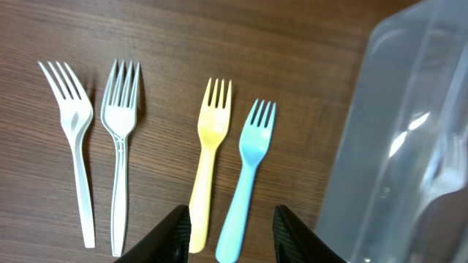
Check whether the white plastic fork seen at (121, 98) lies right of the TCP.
no
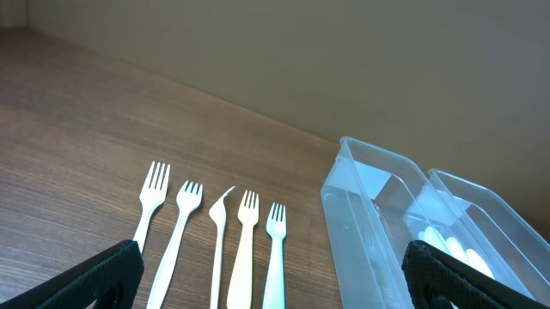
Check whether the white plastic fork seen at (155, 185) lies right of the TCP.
no
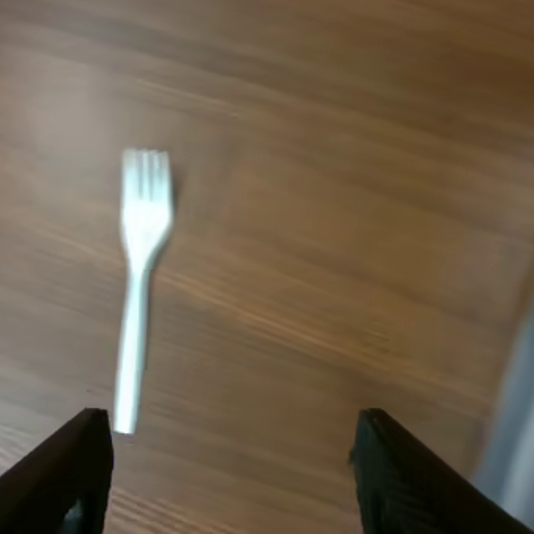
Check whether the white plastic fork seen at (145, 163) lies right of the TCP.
no
